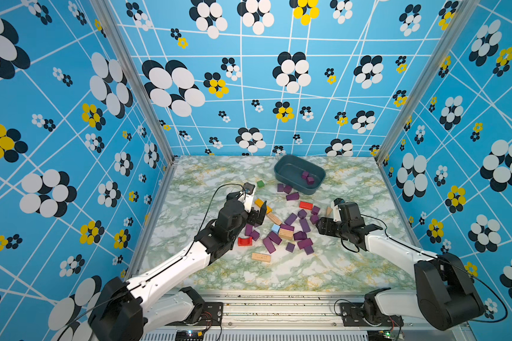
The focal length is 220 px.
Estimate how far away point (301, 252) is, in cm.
89.4
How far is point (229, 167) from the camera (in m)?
1.19
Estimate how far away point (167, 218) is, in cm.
99.9
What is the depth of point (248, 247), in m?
0.91
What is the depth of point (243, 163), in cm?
121.0
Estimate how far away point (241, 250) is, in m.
0.90
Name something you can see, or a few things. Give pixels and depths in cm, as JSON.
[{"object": "purple flat brick", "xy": [301, 244], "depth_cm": 91.7}, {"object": "natural wood brick", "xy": [257, 256], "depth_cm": 87.1}, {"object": "red flat brick", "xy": [308, 206], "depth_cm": 101.4}, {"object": "purple wedge near bin", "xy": [295, 196], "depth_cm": 107.1}, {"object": "small purple cube", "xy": [308, 250], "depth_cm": 89.4}, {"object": "small purple front cube", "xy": [290, 247], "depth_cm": 89.9}]
